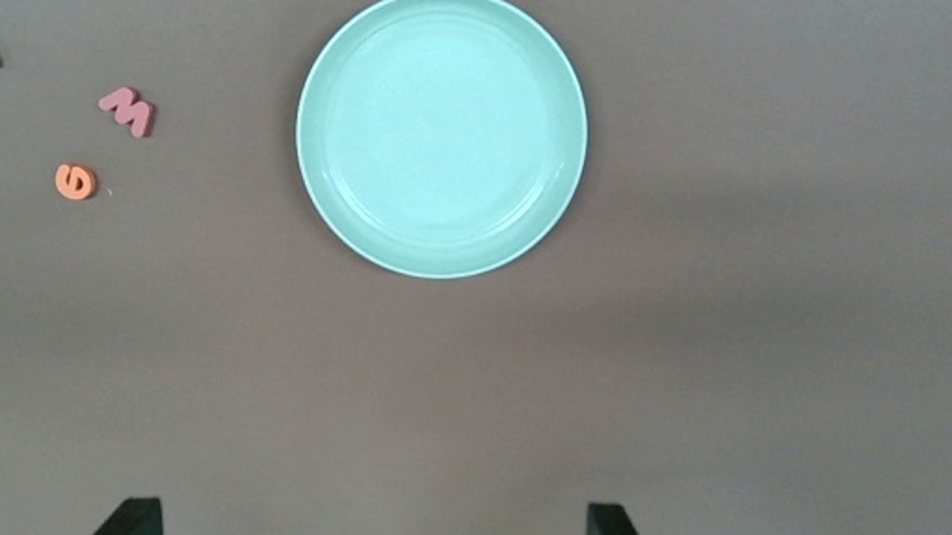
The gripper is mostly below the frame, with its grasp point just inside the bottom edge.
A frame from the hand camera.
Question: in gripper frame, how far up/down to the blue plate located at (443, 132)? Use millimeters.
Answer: 107 millimeters up

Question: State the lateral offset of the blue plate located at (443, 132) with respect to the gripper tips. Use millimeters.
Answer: 25 millimeters to the right

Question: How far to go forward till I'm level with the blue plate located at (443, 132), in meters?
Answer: Around 0.361 meters

